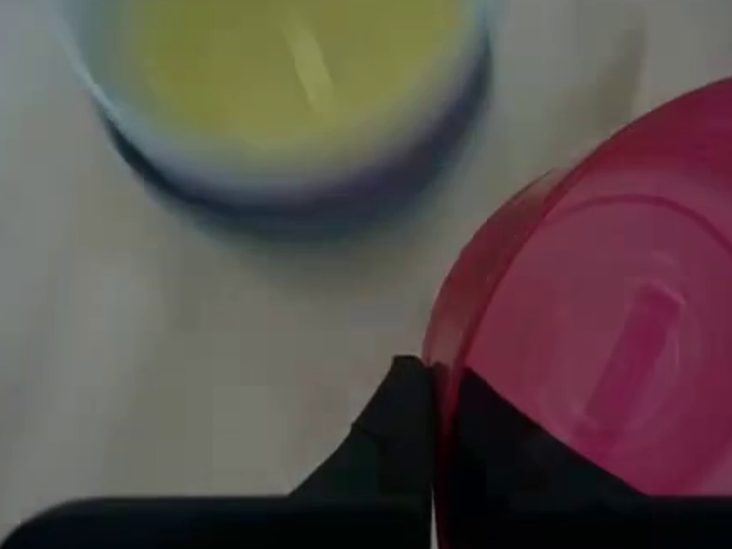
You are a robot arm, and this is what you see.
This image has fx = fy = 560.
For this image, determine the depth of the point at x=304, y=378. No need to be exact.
11 inches
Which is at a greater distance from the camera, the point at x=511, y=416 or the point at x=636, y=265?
the point at x=636, y=265
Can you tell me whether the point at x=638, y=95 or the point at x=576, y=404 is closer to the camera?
the point at x=576, y=404
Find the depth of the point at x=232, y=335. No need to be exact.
11 inches
